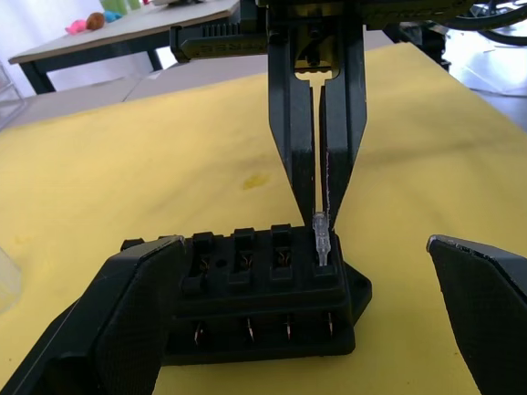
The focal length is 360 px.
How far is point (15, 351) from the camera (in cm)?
15.5
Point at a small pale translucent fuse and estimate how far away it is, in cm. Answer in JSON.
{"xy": [320, 219], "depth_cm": 12.4}
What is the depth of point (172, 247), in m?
0.098
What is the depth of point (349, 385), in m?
0.113
